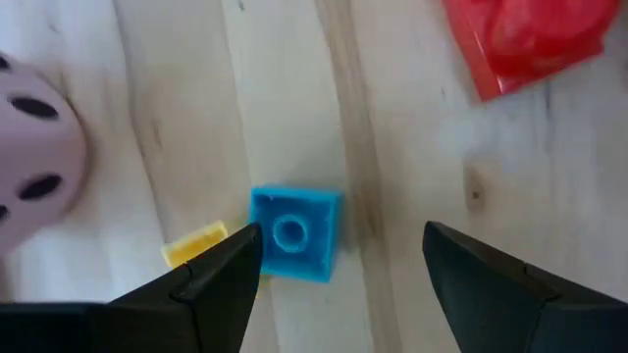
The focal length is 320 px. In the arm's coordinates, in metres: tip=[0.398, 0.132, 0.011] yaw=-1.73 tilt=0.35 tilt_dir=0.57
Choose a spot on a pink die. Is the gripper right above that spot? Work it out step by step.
Pink die: at (35, 168)
Spot straight below the gripper: (355, 219)
Offset right in the picture ≈ -0.129 m
Offset up in the picture ≈ 0.023 m
Picture right, in the arm's axes = (cos(yaw), sin(yaw)) = (cos(-1.73), sin(-1.73)) = (-0.159, -0.987)
Picture up, in the arm's axes = (-sin(yaw), cos(yaw)) = (0.987, -0.159)
Move = offset right × picture right + offset up × picture up = -0.129 × (-0.159, -0.987) + 0.023 × (0.987, -0.159) = (0.043, 0.124) m
Target = tip + move = (0.398, 0.132) + (0.043, 0.124) = (0.441, 0.256) m
Length of the move = √(0.043² + 0.124²) = 0.131 m
Lined up (within 0.02 m)? 0.131 ≥ 0.02, so no
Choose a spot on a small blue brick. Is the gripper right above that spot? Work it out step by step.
Small blue brick: at (292, 233)
Spot straight below the gripper: (355, 219)
Offset right in the picture ≈ -0.021 m
Offset up in the picture ≈ -0.001 m
Picture right, in the arm's axes = (cos(yaw), sin(yaw)) = (cos(-1.73), sin(-1.73)) = (-0.159, -0.987)
Picture up, in the arm's axes = (-sin(yaw), cos(yaw)) = (0.987, -0.159)
Move = offset right × picture right + offset up × picture up = -0.021 × (-0.159, -0.987) + (-0.001) × (0.987, -0.159) = (0.002, 0.021) m
Target = tip + move = (0.398, 0.132) + (0.002, 0.021) = (0.400, 0.153) m
Length of the move = √(0.002² + 0.021²) = 0.021 m
Lined up (within 0.02 m)? 0.021 ≥ 0.02, so no
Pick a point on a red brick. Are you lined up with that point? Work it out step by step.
Red brick: at (519, 39)
Spot straight below the gripper: (355, 219)
Offset right in the picture ≈ 0.051 m
Offset up in the picture ≈ 0.062 m
Picture right, in the arm's axes = (cos(yaw), sin(yaw)) = (cos(-1.73), sin(-1.73)) = (-0.159, -0.987)
Picture up, in the arm's axes = (-sin(yaw), cos(yaw)) = (0.987, -0.159)
Move = offset right × picture right + offset up × picture up = 0.051 × (-0.159, -0.987) + 0.062 × (0.987, -0.159) = (0.053, -0.060) m
Target = tip + move = (0.398, 0.132) + (0.053, -0.060) = (0.451, 0.072) m
Length of the move = √(0.053² + (-0.060)²) = 0.080 m
Lined up (within 0.02 m)? 0.080 ≥ 0.02, so no
